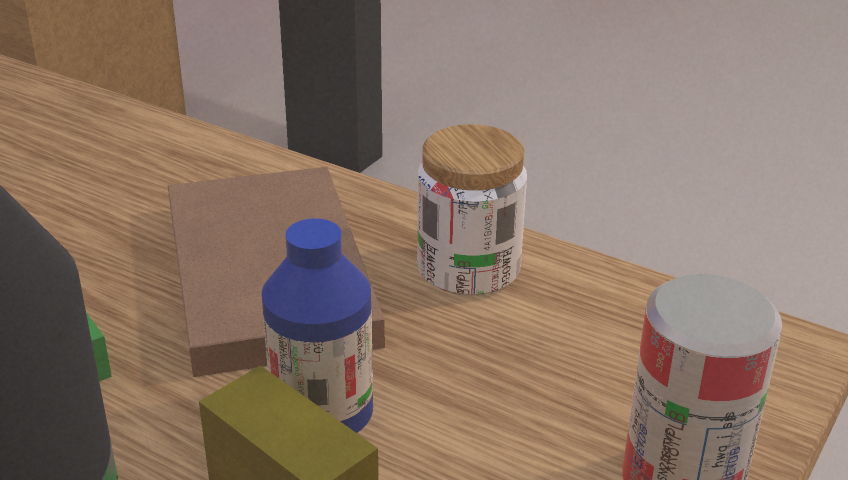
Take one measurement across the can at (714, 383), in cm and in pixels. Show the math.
Real size: about 6.5 cm
Endpoints: (636, 372), (767, 391)
Apparent size = sqrt((767 - 636)^2 + (391 - 372)^2) = 132 px
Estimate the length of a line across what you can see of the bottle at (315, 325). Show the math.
Real size: about 5.9 cm
Endpoints: (264, 326), (371, 324)
Apparent size = sqrt((371 - 264)^2 + (326 - 324)^2) = 107 px
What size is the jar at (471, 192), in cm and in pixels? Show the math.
Real size: about 11.5 cm
Endpoints: (470, 295), (473, 124)
Apparent size = sqrt((473 - 470)^2 + (295 - 124)^2) = 171 px
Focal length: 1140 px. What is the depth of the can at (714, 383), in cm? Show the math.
Depth = focal length * real size / apparent size = 1140 * 6.5 / 132 = 56.1 cm
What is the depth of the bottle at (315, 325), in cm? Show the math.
Depth = focal length * real size / apparent size = 1140 * 5.9 / 107 = 62.9 cm
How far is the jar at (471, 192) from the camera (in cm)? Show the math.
Depth = focal length * real size / apparent size = 1140 * 11.5 / 171 = 76.7 cm
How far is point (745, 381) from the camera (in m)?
0.547
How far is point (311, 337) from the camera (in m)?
0.610
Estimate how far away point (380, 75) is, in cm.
212.2
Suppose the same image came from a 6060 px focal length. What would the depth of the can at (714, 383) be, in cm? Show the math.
Depth = focal length * real size / apparent size = 6060 * 6.5 / 132 = 298.4 cm
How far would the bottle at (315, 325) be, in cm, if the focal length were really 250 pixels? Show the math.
Depth = focal length * real size / apparent size = 250 * 5.9 / 107 = 13.8 cm
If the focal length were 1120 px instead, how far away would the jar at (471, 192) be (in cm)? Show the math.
Depth = focal length * real size / apparent size = 1120 * 11.5 / 171 = 75.3 cm
